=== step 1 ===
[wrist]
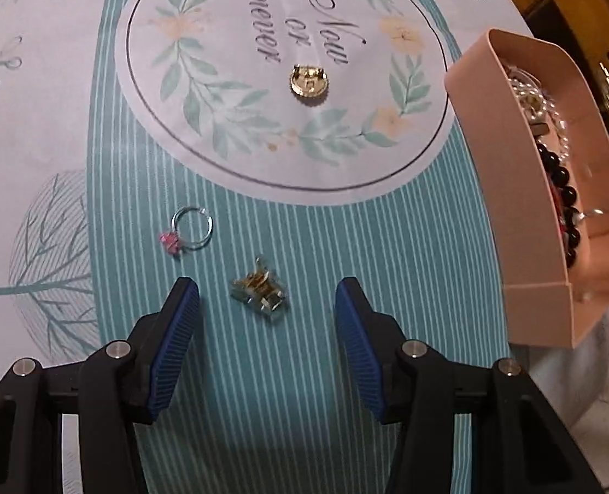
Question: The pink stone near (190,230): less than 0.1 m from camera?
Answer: no

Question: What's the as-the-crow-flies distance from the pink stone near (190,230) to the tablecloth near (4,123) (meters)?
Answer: 0.120 m

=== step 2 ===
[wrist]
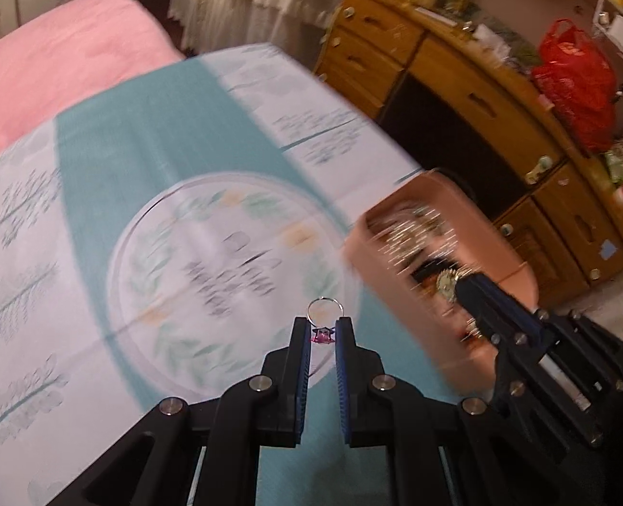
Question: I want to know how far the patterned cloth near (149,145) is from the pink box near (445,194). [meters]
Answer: 0.316 m

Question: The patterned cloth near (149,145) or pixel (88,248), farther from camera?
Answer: the patterned cloth near (149,145)

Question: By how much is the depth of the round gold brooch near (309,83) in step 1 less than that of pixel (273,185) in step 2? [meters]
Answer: 0.124 m

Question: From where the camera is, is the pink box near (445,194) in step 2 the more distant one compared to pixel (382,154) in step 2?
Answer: no

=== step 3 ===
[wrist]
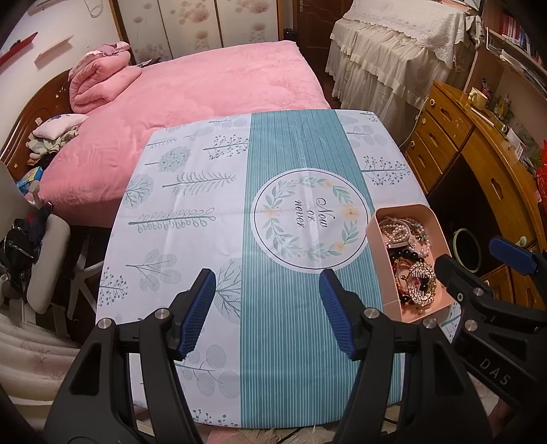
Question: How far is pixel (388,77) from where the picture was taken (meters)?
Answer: 0.885 m

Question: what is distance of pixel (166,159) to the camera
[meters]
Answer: 0.455 m

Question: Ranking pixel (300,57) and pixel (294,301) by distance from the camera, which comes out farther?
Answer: pixel (300,57)

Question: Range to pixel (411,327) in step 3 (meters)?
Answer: 0.062 m

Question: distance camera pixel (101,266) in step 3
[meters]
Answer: 0.958 m

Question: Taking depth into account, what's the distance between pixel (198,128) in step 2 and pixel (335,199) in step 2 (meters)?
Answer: 0.172 m

